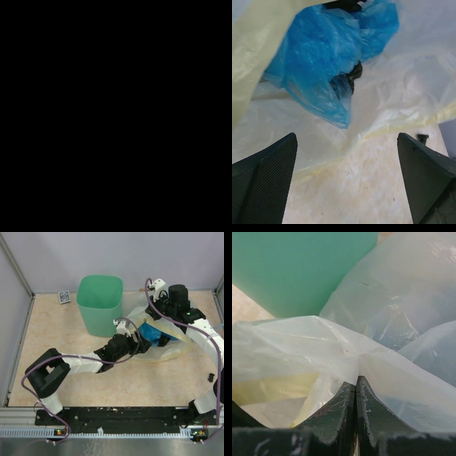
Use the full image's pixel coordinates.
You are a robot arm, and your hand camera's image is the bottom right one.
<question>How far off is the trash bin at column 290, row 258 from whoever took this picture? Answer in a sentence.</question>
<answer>Seen from the camera, the trash bin at column 290, row 258 lies at a depth of 21.4cm.</answer>
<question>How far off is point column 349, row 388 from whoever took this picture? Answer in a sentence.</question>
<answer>Seen from the camera, point column 349, row 388 lies at a depth of 12.2cm.</answer>
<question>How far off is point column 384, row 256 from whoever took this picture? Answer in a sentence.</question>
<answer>Seen from the camera, point column 384, row 256 lies at a depth of 30.9cm.</answer>
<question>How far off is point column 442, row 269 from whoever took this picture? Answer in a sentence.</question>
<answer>Seen from the camera, point column 442, row 269 lies at a depth of 29.5cm.</answer>
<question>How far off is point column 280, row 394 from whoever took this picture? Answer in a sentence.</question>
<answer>Seen from the camera, point column 280, row 394 lies at a depth of 23.3cm.</answer>
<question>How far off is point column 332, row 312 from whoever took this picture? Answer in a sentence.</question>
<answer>Seen from the camera, point column 332, row 312 lies at a depth of 29.8cm.</answer>
